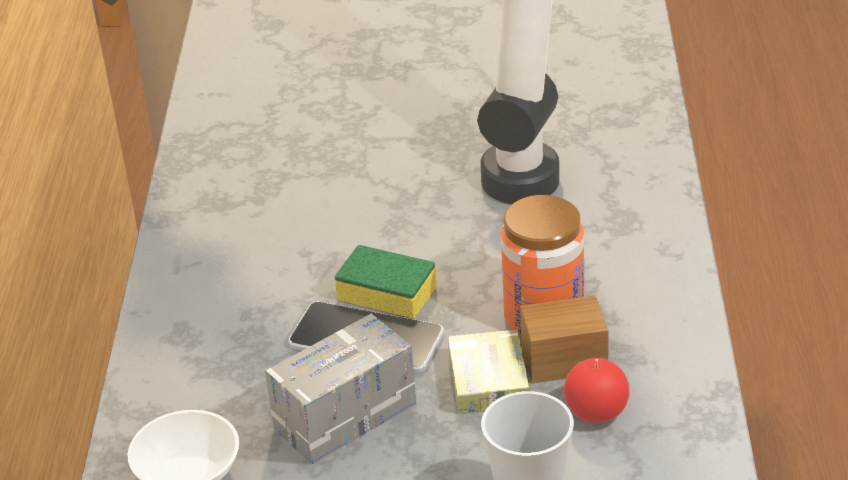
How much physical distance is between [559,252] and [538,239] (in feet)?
0.09

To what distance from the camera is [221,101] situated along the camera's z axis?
2.19 m

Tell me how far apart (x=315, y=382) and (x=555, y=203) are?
0.31 metres

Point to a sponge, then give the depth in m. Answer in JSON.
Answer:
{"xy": [386, 281], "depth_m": 1.831}

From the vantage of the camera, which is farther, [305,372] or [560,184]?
[560,184]

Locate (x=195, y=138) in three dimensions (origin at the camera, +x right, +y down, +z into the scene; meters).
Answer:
(-0.278, -0.123, 2.126)

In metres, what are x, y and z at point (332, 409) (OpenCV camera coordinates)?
(-0.086, 0.160, 1.652)

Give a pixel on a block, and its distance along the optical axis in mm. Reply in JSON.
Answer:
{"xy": [562, 336], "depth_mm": 1711}

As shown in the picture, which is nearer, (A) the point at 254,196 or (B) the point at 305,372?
(B) the point at 305,372

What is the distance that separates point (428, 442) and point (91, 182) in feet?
3.72

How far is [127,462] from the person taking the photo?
168.8cm

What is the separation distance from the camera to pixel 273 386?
1665 mm

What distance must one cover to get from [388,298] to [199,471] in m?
0.29

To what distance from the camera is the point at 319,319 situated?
182.9 centimetres

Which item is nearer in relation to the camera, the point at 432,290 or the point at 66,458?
the point at 432,290

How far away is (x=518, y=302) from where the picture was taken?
1770mm

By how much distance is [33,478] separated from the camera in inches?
89.51

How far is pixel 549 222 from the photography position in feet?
5.69

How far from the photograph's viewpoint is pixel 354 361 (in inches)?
65.66
